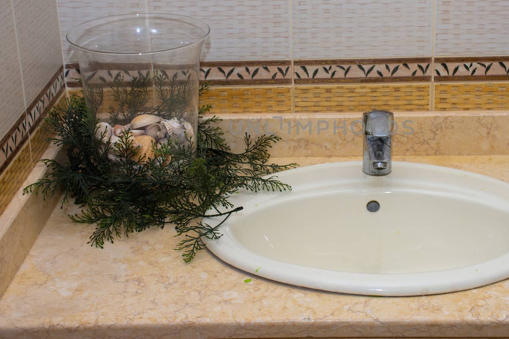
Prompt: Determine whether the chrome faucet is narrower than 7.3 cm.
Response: yes

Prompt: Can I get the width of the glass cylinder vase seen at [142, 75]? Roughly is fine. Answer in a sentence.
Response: Edge to edge, the glass cylinder vase seen at [142, 75] spans 21 cm.

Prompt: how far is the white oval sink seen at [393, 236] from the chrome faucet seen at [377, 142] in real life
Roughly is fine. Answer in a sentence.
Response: Going straight from the chrome faucet seen at [377, 142] to the white oval sink seen at [393, 236] covers 15 cm.

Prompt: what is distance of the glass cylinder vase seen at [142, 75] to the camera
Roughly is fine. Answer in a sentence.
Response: The glass cylinder vase seen at [142, 75] has a depth from the camera of 143 cm.

